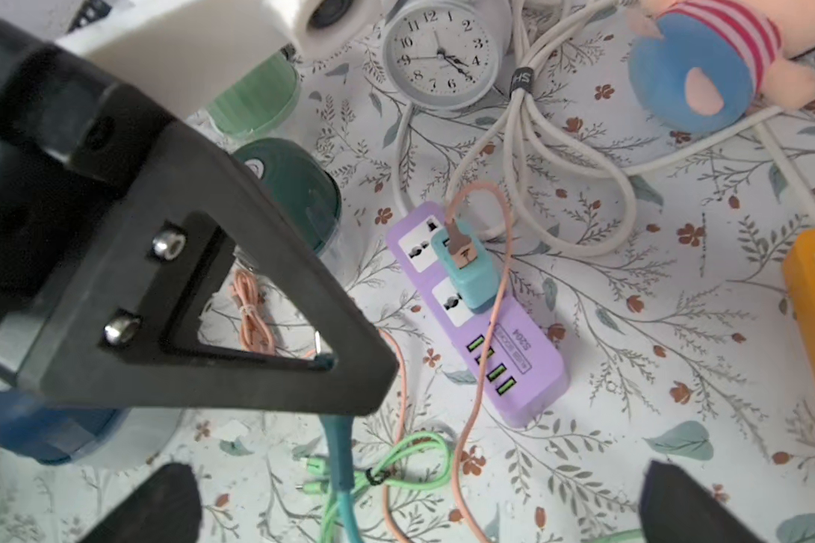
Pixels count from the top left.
What is the depth value of the purple strip located at (518, 369)? I need it in inches. Reply in plain English.

Seen from the camera, the purple strip located at (518, 369) lies at a depth of 11.9 inches.

Give the horizontal offset in the image from the fingertips to the purple strip located at (518, 369). I need it in inches. Reply in plain English.

Taken left-right from the claw, the purple strip located at (518, 369) is located 2.2 inches to the right.

